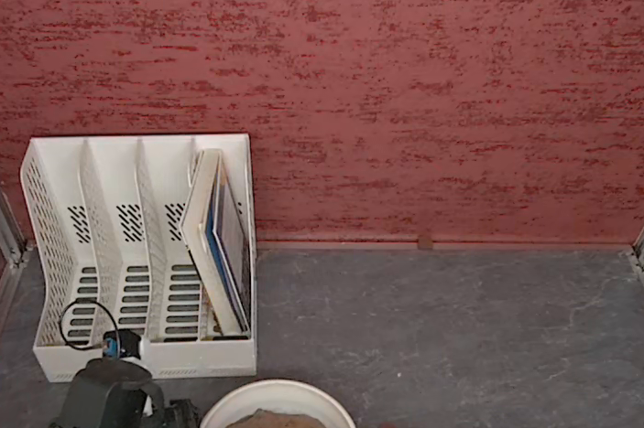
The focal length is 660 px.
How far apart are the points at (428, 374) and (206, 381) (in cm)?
35.2
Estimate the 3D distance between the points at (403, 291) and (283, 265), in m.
0.222
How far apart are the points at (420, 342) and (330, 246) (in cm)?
27.8
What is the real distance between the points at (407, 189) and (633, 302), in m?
0.447
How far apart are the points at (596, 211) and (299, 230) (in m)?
0.550
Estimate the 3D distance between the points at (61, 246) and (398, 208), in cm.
59.5
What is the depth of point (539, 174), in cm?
114.7
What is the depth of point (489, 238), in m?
1.264
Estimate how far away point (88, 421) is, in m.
0.538
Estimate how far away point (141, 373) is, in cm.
58.3
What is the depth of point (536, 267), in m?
1.216
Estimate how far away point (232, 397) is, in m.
0.832
